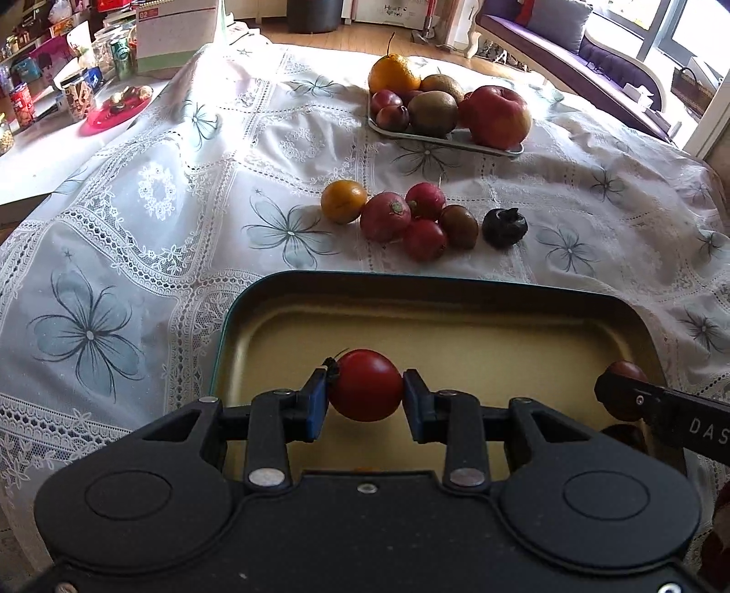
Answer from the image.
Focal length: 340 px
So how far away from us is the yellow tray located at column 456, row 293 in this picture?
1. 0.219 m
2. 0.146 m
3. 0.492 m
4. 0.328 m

1. 0.219 m

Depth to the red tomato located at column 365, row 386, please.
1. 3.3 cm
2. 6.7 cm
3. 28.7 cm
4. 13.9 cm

4. 13.9 cm

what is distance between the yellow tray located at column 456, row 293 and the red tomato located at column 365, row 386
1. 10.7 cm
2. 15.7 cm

1. 10.7 cm

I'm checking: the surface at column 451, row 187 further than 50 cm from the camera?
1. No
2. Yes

1. No

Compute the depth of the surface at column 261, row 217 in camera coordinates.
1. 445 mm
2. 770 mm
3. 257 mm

3. 257 mm

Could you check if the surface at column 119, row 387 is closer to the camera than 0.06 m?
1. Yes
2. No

2. No

